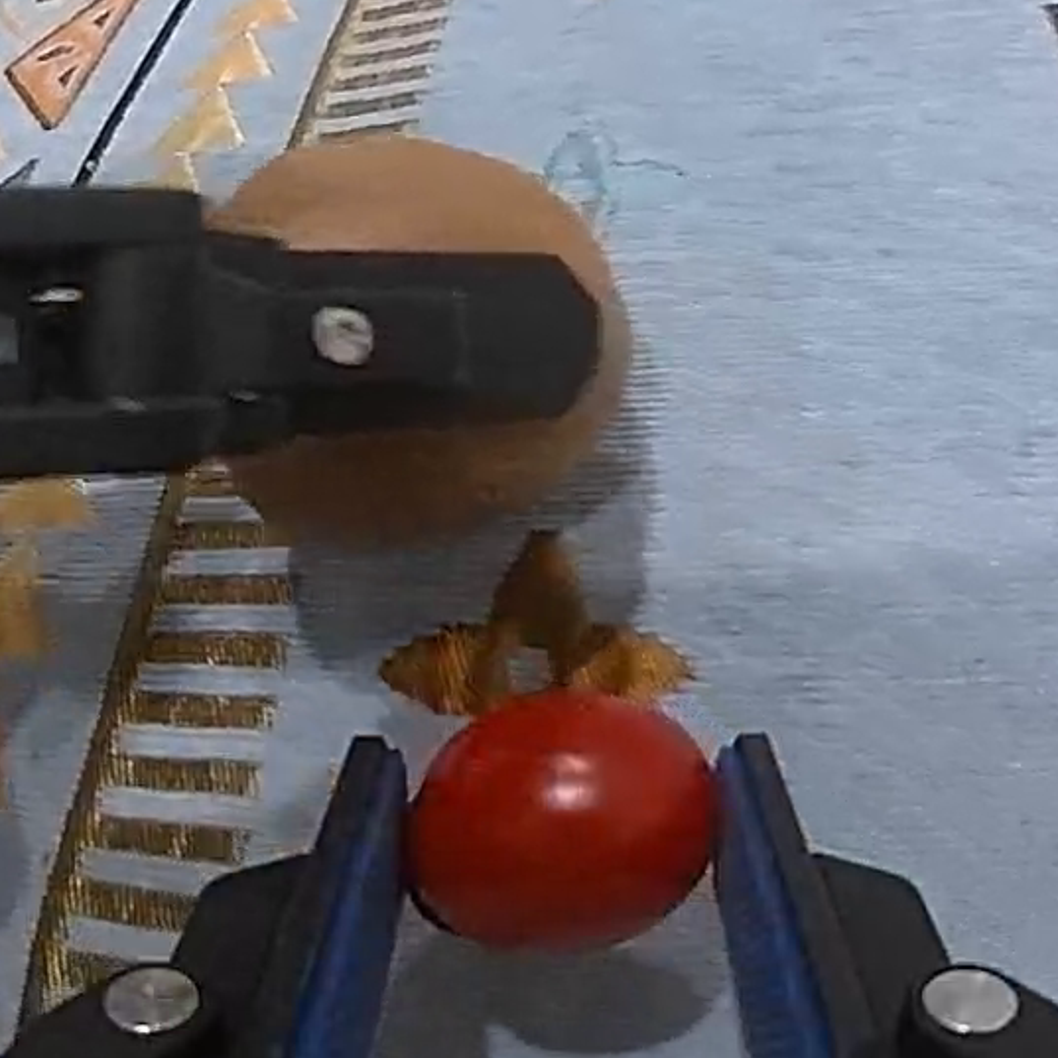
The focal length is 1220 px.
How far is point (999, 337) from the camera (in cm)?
18.4
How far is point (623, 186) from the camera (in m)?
0.23
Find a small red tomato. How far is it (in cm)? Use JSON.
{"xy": [564, 820], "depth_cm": 11.0}
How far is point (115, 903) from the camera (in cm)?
15.8
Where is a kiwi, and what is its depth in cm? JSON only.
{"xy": [345, 491], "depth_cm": 14.9}
